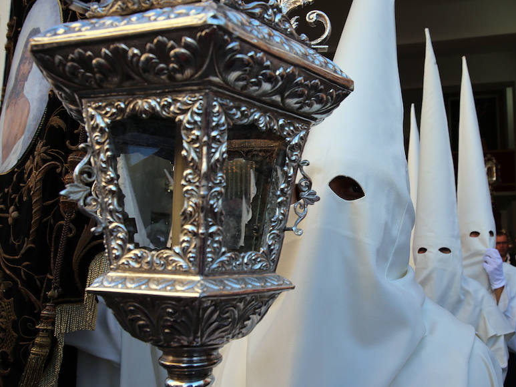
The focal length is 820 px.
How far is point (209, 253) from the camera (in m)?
1.181
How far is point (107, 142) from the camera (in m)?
1.201
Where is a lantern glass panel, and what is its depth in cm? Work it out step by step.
Location: (146, 178)
Edges: (141, 119), (151, 247)
Apparent size = sqrt((151 - 141)^2 + (247 - 119)^2) = 128 px
True size ≈ 19.2 cm
Distance = focal length * true size / apparent size = 820 * 19.2 / 128 = 123.0 cm
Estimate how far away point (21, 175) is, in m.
1.496
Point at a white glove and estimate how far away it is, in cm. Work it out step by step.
Location: (494, 268)
Edges: (489, 249), (498, 287)
Apparent size = sqrt((498 - 489)^2 + (287 - 249)^2) = 39 px
True size ≈ 13.0 cm
Distance = focal length * true size / apparent size = 820 * 13.0 / 39 = 273.3 cm
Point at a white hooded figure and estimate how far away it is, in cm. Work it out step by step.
Location: (444, 226)
Edges: (426, 29), (503, 367)
Apparent size = sqrt((503 - 426)^2 + (367 - 29)^2) = 347 px
True size ≈ 103.7 cm
Distance = focal length * true size / apparent size = 820 * 103.7 / 347 = 245.1 cm
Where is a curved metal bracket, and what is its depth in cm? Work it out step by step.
Location: (85, 189)
Edges: (79, 145), (94, 233)
Apparent size = sqrt((94 - 79)^2 + (233 - 145)^2) = 89 px
True size ≈ 13.1 cm
Distance = focal length * true size / apparent size = 820 * 13.1 / 89 = 120.7 cm
